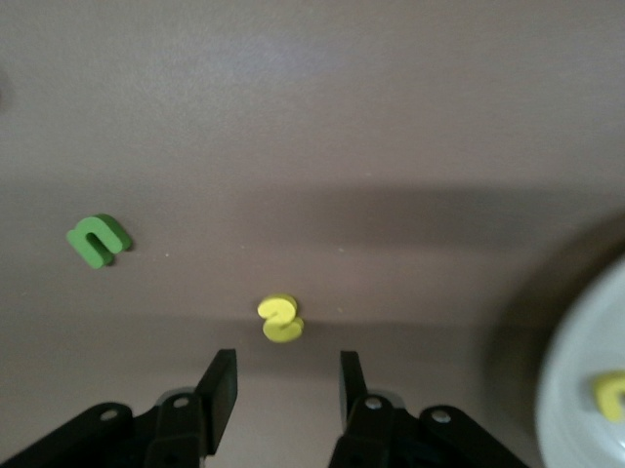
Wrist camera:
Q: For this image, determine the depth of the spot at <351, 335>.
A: 0.205 m.
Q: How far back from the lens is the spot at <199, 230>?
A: 0.197 m.
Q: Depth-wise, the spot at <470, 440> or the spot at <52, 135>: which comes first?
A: The spot at <470, 440>.
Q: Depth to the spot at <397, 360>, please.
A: 0.207 m.
